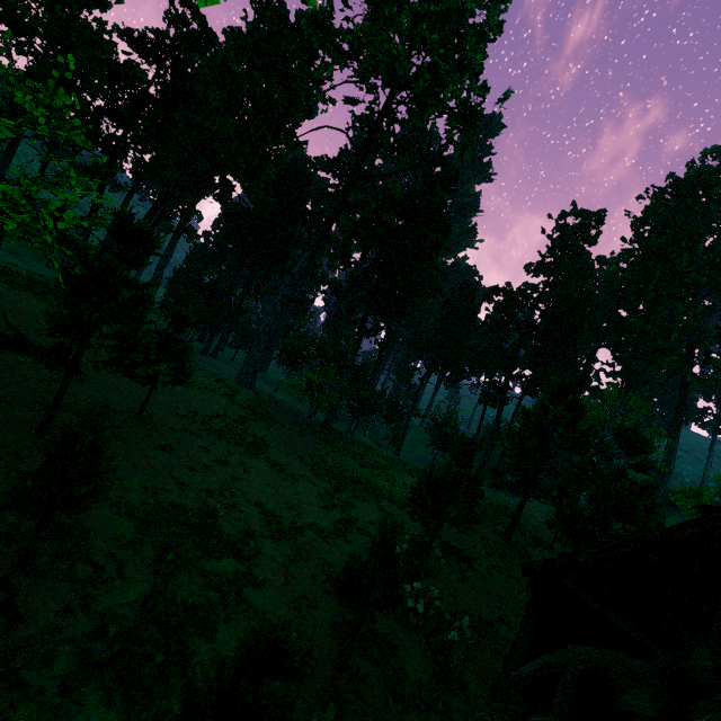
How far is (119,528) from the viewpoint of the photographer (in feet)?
33.1

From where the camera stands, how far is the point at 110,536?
9664 mm

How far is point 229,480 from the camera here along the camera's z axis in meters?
16.1

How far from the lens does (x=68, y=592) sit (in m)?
7.57

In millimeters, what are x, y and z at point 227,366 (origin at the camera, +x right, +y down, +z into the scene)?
(-15831, 735, 42750)

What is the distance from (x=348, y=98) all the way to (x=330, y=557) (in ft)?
123

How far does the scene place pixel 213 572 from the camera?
32.7 feet

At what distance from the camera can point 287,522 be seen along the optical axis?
14445 mm

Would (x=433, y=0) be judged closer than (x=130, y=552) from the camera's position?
No

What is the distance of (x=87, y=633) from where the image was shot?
6883 millimetres

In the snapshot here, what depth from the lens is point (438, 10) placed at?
27.4 m

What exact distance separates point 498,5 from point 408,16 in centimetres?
1245

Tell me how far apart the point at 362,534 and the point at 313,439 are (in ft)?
36.5

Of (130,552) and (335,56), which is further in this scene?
(335,56)

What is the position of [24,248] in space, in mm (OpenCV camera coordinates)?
(-41714, -13905, 44719)

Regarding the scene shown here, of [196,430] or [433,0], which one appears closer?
[196,430]

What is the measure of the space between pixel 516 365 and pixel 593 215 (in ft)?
72.0

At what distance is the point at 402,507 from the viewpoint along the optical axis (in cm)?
2253

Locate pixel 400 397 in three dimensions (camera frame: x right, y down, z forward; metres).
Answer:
(4.89, 4.48, 44.09)

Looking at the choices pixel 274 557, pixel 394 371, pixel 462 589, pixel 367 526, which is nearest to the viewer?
pixel 274 557

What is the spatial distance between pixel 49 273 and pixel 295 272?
2733cm

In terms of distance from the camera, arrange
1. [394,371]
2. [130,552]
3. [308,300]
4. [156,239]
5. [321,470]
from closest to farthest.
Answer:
[130,552], [156,239], [321,470], [308,300], [394,371]

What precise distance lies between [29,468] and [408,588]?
1262 centimetres
